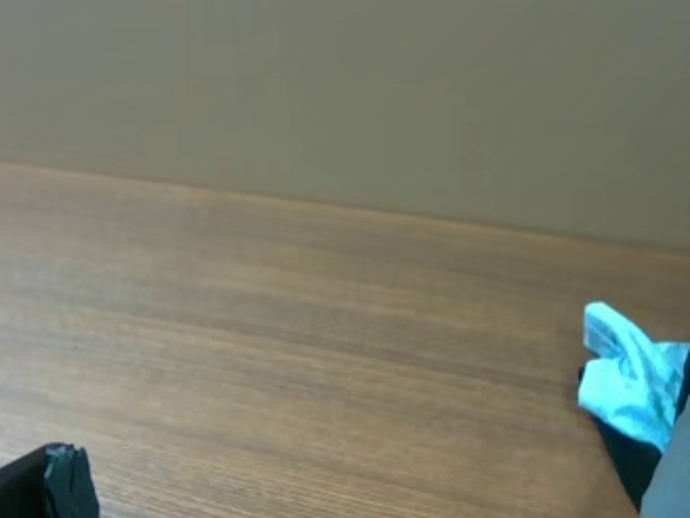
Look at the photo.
Input: What distance is there between the spot at pixel x=118, y=453 and the spot at pixel x=554, y=268 in centimetres? Tell me briefly.
Output: The distance is about 35.5 centimetres.
Input: Give the depth of the spot at pixel x=78, y=220 relative to the camera. Use centimetres. Tell me briefly.
Output: Looks like 64.6 centimetres.
Input: From where this photo was taken, how far away is the spot at pixel x=91, y=224 in centimetres? Tell me briefly.
Output: 63.6 centimetres.
Input: In this image, is the spot at pixel x=394, y=91 over 100 centimetres away from the camera?
Output: no
Input: Please report the distance between the lens and the spot at pixel x=135, y=241. Use centimetres. Tell me briefly.
Output: Close to 60.5 centimetres.
